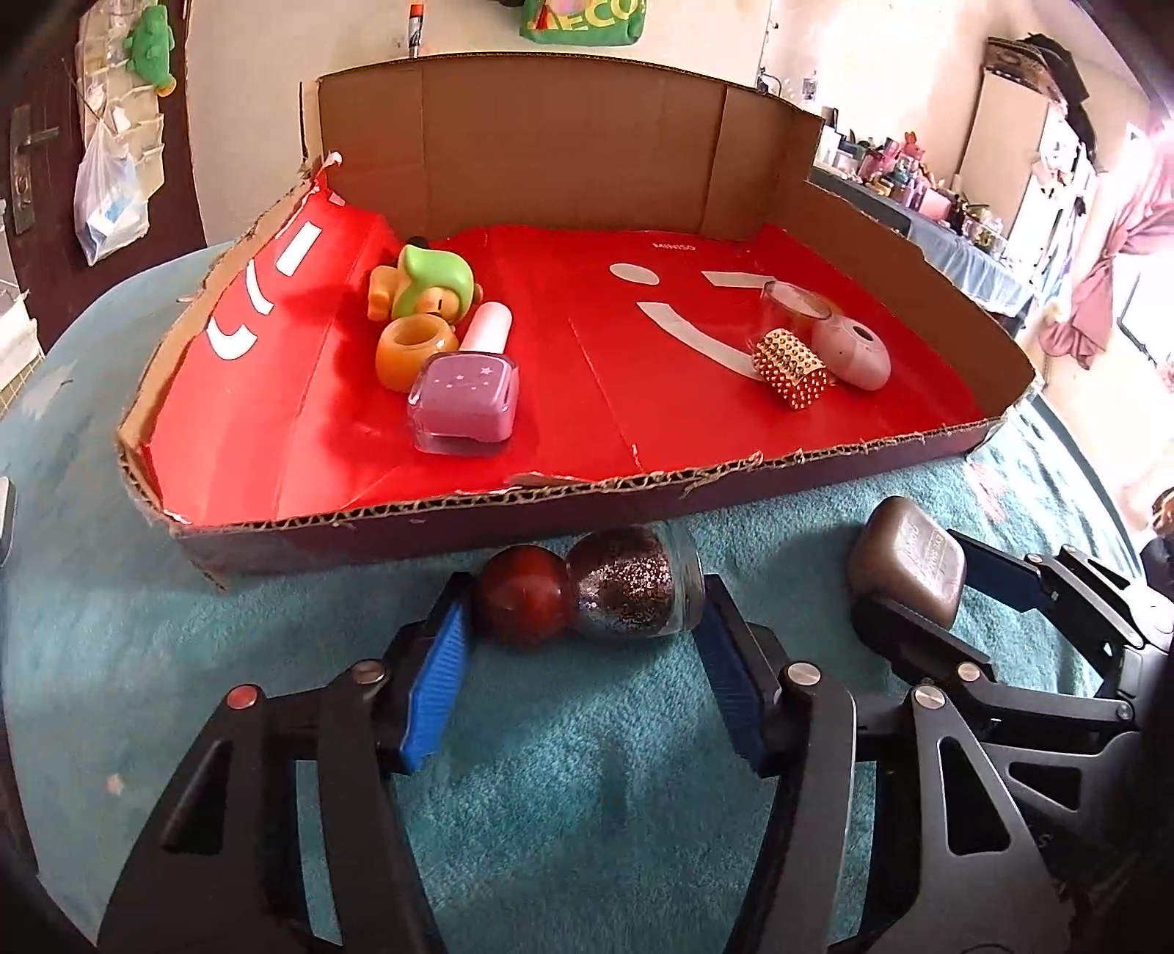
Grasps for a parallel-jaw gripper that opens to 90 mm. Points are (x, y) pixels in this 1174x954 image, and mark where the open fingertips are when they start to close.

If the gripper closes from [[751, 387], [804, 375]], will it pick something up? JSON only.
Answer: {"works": true}

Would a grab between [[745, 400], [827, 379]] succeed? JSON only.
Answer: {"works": true}

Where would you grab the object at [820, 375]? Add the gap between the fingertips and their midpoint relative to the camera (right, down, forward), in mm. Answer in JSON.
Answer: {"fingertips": [[737, 358], [828, 407]], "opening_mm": 49, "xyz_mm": [93, -40, 193]}

